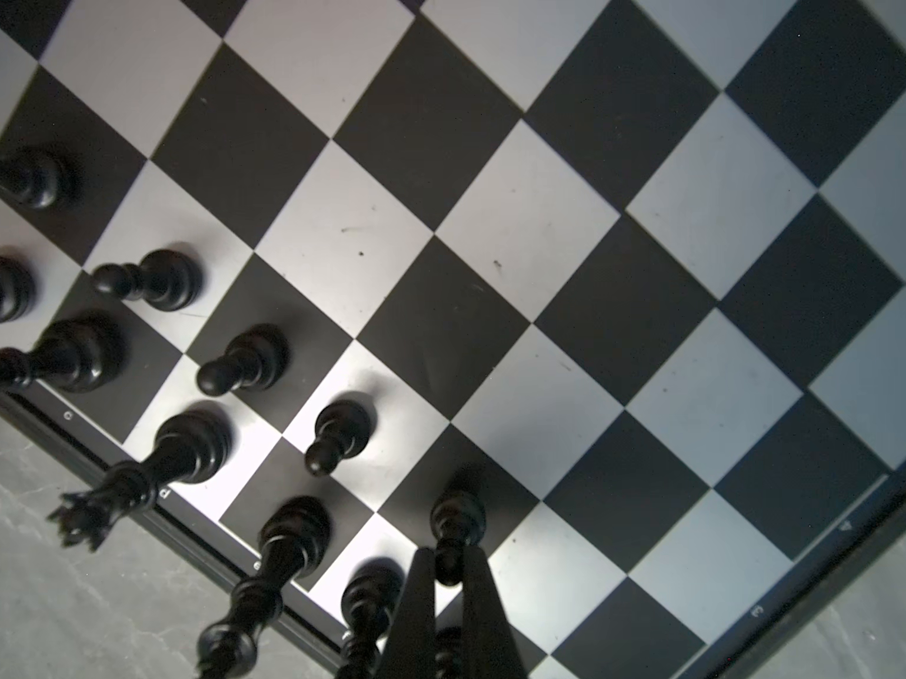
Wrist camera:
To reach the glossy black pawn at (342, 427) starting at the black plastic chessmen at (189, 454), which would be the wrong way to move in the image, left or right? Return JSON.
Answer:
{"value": "left"}
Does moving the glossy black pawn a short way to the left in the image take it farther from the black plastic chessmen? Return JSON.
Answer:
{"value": "no"}
